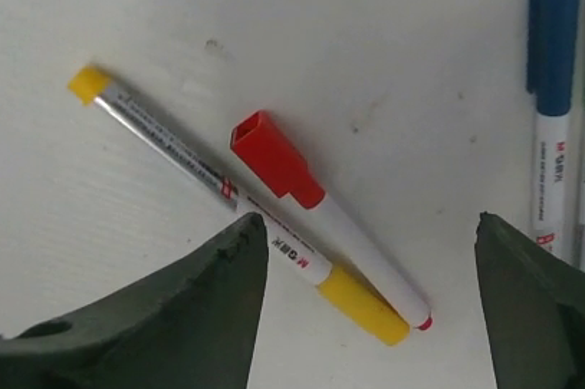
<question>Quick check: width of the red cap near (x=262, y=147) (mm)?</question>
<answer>14 millimeters</answer>
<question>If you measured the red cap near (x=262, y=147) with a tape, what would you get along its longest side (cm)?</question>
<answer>3.4 centimeters</answer>
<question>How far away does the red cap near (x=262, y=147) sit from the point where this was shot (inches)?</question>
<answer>6.5 inches</answer>
